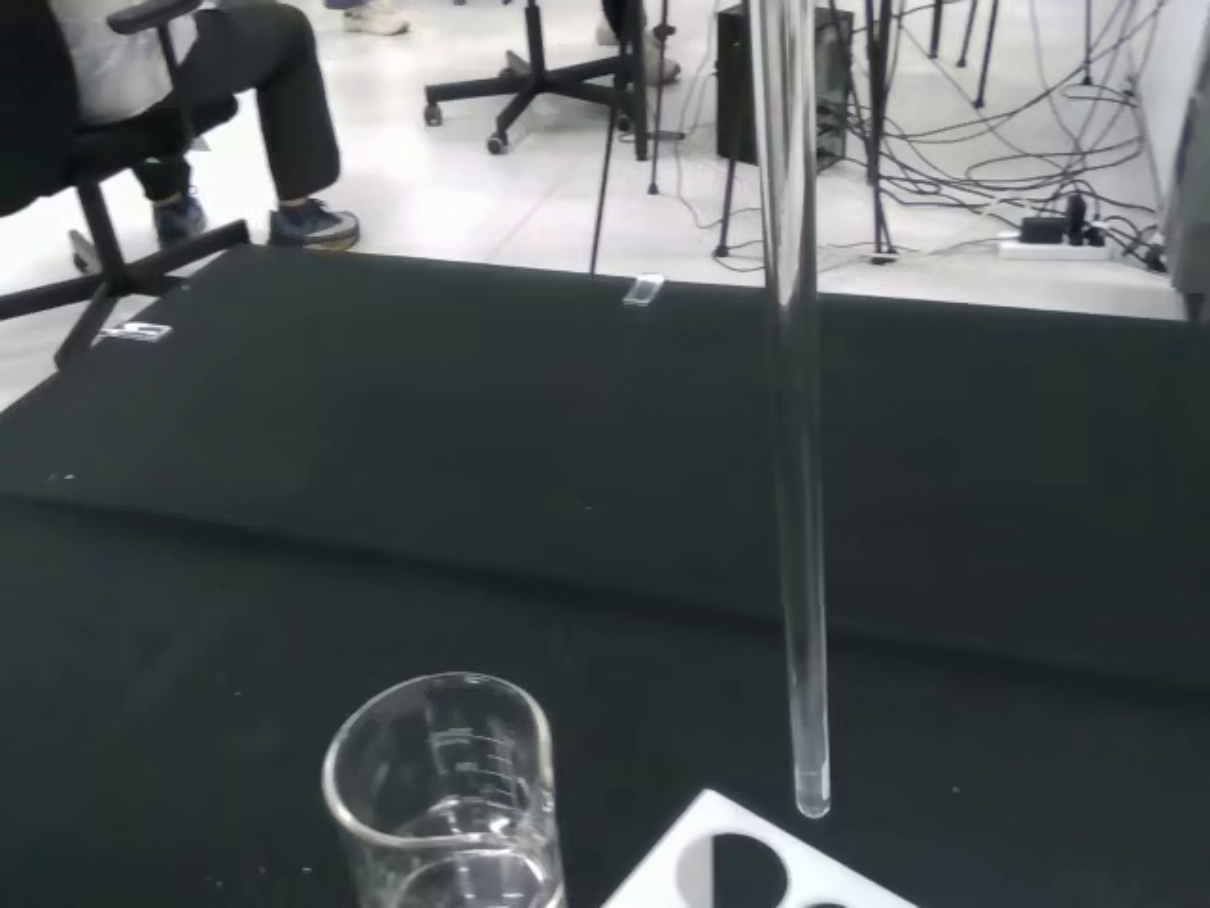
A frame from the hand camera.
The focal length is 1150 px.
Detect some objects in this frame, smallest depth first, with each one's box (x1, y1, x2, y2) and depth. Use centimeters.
glass beaker: [321, 673, 563, 908]; 39.7 cm
black office chair: [0, 0, 250, 367]; 198.9 cm
white power strip: [998, 231, 1112, 261]; 250.9 cm
black power adapter: [1019, 216, 1068, 246]; 252.9 cm
black computer case: [717, 4, 855, 170]; 273.4 cm
black office chair: [424, 0, 648, 161]; 325.4 cm

